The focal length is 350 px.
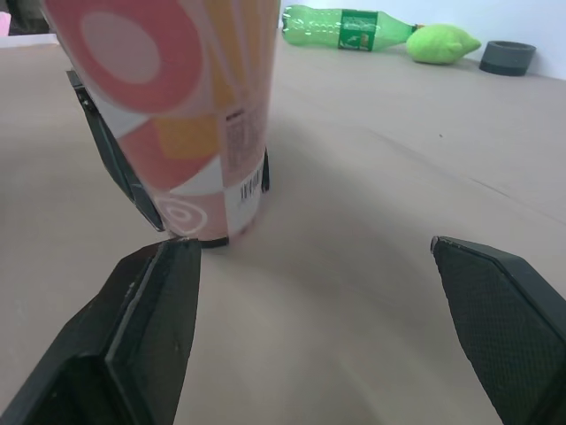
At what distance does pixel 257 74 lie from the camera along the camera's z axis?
0.371ft

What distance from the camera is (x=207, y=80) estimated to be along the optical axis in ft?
0.332

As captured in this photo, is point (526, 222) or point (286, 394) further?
point (526, 222)

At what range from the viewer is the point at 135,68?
94mm

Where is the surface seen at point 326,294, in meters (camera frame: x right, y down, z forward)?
(0.019, 0.036, 0.155)

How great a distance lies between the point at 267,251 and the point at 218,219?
3.3cm

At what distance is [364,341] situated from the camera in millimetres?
135

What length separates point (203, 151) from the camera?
124 millimetres

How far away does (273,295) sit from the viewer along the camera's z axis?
15.4 cm

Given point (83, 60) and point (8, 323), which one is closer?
point (83, 60)

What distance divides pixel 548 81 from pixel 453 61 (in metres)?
0.133

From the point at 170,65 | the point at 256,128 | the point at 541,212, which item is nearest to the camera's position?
the point at 170,65

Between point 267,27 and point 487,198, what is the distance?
0.195m

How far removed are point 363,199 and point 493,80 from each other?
1.321 ft

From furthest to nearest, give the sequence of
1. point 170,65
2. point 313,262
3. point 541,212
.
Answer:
point 541,212 → point 313,262 → point 170,65

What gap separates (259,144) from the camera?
0.475ft

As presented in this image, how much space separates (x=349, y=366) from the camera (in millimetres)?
127

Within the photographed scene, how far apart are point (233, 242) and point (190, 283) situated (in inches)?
3.65

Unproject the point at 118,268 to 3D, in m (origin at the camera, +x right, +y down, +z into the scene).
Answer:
(-0.034, 0.011, 0.071)

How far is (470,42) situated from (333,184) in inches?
16.87

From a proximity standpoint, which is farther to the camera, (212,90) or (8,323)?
(8,323)

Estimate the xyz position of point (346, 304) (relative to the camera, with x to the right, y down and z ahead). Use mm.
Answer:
(26, 39, 150)

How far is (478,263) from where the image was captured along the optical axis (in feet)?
0.261
